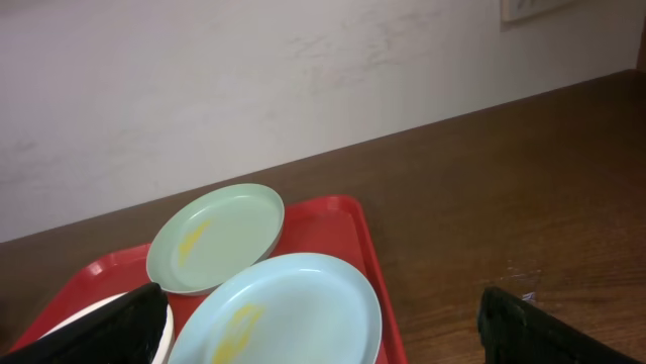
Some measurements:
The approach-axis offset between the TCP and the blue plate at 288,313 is 6.3 inches.
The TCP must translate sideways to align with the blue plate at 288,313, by 1.2 inches left.
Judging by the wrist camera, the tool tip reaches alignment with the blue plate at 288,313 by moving down.
